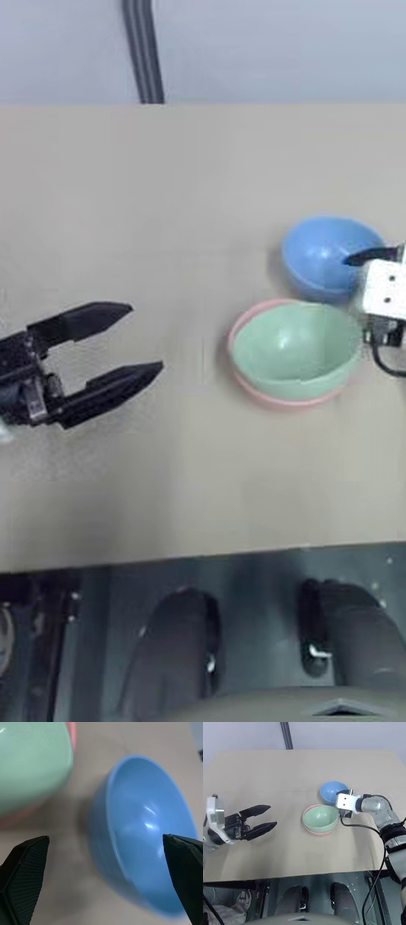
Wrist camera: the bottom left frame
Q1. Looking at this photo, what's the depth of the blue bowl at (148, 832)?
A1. around 21.7 centimeters

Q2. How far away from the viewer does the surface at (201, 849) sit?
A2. around 7.4 centimeters

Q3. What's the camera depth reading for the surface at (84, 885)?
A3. around 14.6 centimeters

